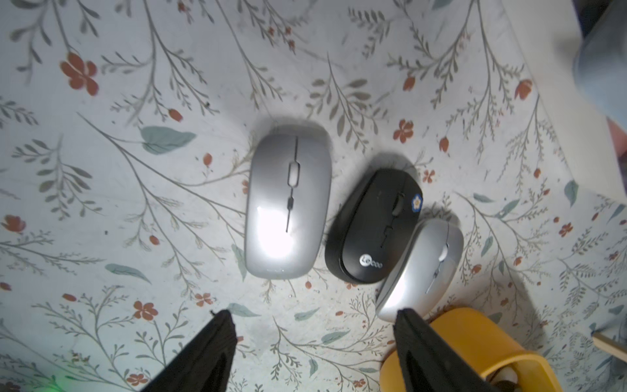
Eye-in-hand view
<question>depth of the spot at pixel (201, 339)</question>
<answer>Approximately 0.075 metres</answer>
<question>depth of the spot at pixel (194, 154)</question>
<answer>Approximately 0.147 metres</answer>
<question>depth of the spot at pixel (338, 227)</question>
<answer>Approximately 0.172 metres</answer>
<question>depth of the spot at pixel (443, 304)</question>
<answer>Approximately 0.244 metres</answer>
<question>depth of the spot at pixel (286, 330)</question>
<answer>Approximately 0.214 metres</answer>
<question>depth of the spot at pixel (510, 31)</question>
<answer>Approximately 0.158 metres</answer>
